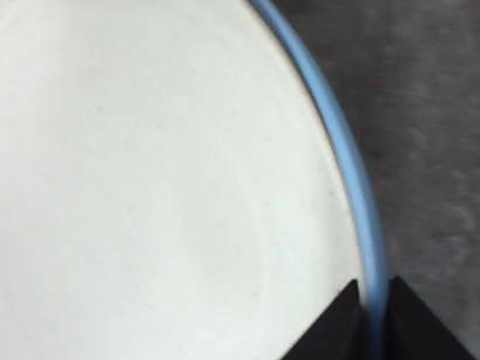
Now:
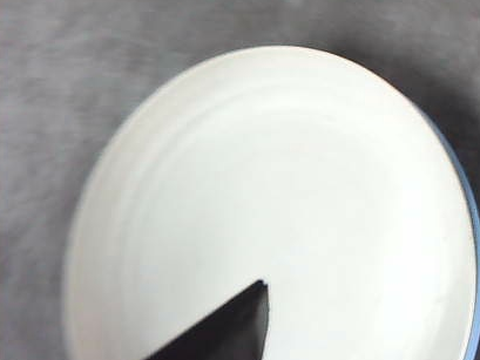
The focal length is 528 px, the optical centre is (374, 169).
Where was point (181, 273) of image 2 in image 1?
out of view
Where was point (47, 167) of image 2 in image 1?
out of view
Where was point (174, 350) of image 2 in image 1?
on the gripper
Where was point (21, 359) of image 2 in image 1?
out of view
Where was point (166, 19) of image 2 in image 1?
out of view
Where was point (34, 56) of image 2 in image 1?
out of view
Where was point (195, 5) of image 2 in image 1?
out of view
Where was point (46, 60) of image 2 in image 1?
out of view
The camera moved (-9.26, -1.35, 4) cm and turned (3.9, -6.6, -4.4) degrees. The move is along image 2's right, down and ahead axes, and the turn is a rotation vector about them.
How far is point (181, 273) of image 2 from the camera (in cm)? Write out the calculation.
Same point in image 1: out of view, so can't triangulate
Depth by eye ≈ 27.7 cm
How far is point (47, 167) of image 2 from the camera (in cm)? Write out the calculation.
Same point in image 1: out of view, so can't triangulate
Depth by eye ≈ 35.5 cm
